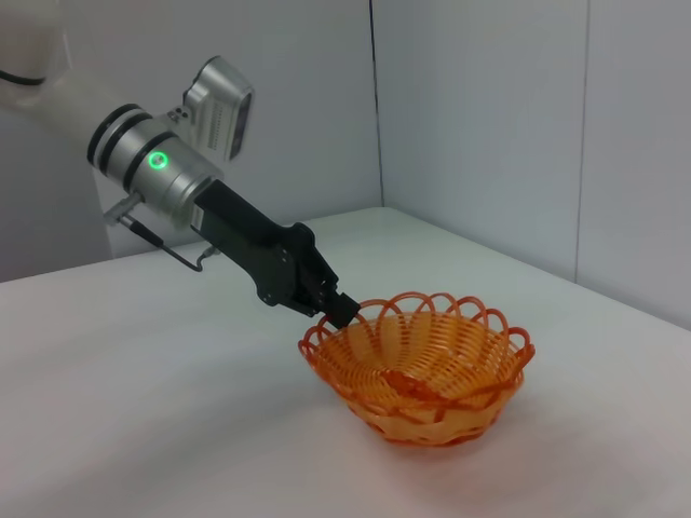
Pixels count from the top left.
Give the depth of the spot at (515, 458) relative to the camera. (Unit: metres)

Approx. 0.403 metres.

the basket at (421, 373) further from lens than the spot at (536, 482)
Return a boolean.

True

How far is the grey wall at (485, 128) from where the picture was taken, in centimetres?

Approx. 73.3 centimetres.

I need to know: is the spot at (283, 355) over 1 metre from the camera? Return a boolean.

False

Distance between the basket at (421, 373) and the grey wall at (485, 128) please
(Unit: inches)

Approx. 14.4 inches.

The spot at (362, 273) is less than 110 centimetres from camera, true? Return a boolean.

True

